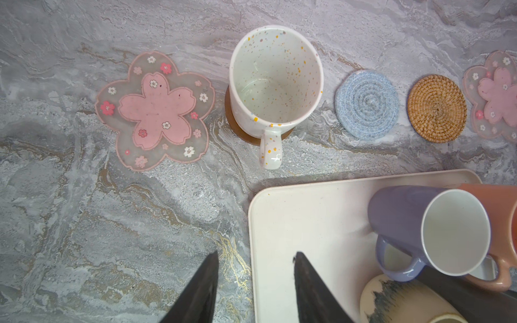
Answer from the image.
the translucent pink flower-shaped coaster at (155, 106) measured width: 0.139m
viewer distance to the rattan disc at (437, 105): 0.301m
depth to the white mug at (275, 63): 0.218m
